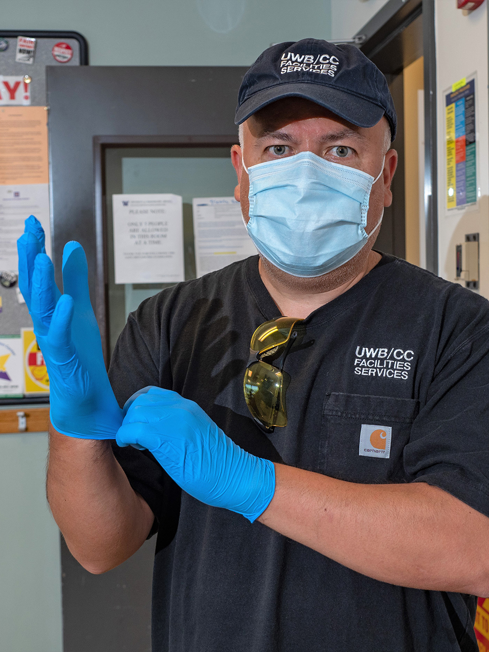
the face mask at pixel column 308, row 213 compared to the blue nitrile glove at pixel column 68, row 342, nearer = the blue nitrile glove
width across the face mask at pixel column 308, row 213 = 156 millimeters
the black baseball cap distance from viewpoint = 973 millimeters
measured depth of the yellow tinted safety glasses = 963 millimeters
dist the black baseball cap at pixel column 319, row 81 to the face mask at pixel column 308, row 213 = 151 millimeters
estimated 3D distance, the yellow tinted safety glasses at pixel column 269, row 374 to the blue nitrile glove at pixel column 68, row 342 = 264 millimeters
